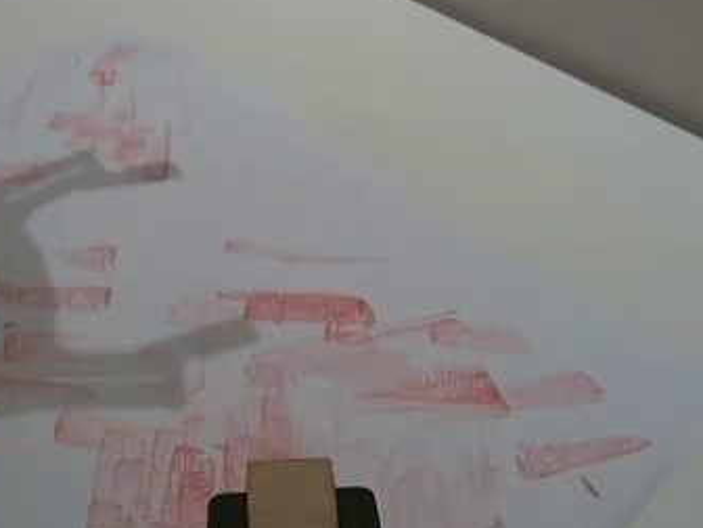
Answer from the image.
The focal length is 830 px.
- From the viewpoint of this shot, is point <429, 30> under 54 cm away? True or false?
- true
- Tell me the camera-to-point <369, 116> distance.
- approx. 35.5 cm
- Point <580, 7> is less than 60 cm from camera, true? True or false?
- true
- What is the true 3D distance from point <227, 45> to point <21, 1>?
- approx. 10.3 cm
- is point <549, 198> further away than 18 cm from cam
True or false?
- true
